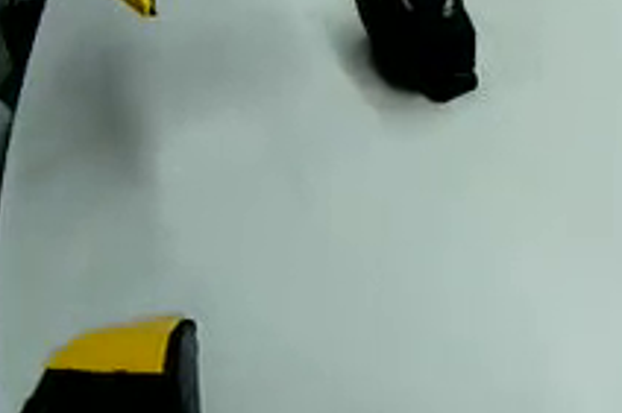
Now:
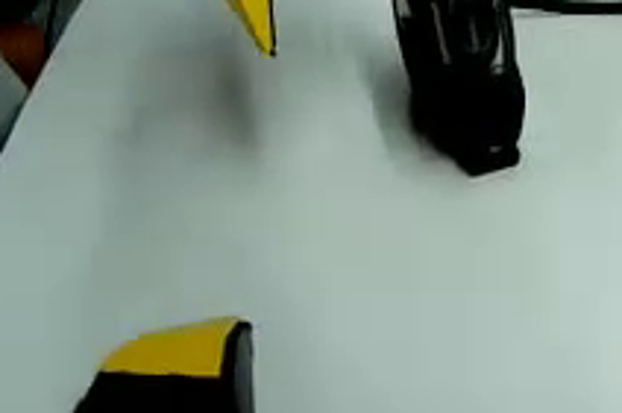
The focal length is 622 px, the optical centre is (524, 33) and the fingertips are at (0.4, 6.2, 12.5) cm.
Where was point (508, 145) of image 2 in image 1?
[468, 71]
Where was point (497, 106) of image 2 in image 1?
[450, 43]
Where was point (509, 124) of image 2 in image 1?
[464, 55]
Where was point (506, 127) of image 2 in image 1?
[462, 57]
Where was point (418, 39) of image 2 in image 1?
out of view
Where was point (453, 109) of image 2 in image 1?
[412, 51]
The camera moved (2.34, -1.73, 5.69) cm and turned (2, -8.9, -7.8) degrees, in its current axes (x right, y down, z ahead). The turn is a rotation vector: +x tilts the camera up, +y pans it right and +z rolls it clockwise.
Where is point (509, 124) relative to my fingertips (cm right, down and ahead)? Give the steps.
Match in image 1: (464, 55)
Lens distortion: small
Without the rotation = (464, 55) rotated by (-2, 8.9, 7.8) degrees = (557, 75)
Parallax in y = 75 - 124 = -49 px
Pixels from centre = 75 - 33 = 42 px
Depth = (focal length * move down - pixels from centre * move ahead) / parallax = (622 * (-1.73) - 42 * 5.69) / (-49) = (-1076.06 - 238.98) / (-49) = -1315.04 / (-49) = 26.8 cm
Right of the camera = (x - centre x) * depth / focal length = (509 - 524) * 26.8 / 622 = -0.6 cm
Down from the camera = (y - centre y) * depth / focal length = (124 - 33) * 26.8 / 622 = 3.9 cm
Offset = (right, down, depth) - fingertips = (-0.6, 3.9, 26.8) - (0.4, 6.2, 12.5) = (-1.0, -2.3, 14.3) cm
Between the fingers? no
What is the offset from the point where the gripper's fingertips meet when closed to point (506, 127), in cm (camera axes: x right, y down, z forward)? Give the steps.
Match in image 1: (462, 57)
Lens distortion: small
Without the rotation = (462, 57) rotated by (-2, 8.9, 7.8) degrees = (554, 77)
Parallax in y = 77 - 127 = -50 px
Pixels from centre = 77 - 33 = 44 px
Depth = (focal length * move down - pixels from centre * move ahead) / parallax = (622 * (-1.73) - 44 * 5.69) / (-50) = (-1076.06 - 250.36) / (-50) = -1326.42 / (-50) = 26.5 cm
Right of the camera = (x - centre x) * depth / focal length = (506 - 524) * 26.5 / 622 = -0.8 cm
Down from the camera = (y - centre y) * depth / focal length = (127 - 33) * 26.5 / 622 = 4.0 cm
Offset = (right, down, depth) - fingertips = (-0.8, 4.0, 26.5) - (0.4, 6.2, 12.5) = (-1.2, -2.2, 14.0) cm
Between the fingers? no
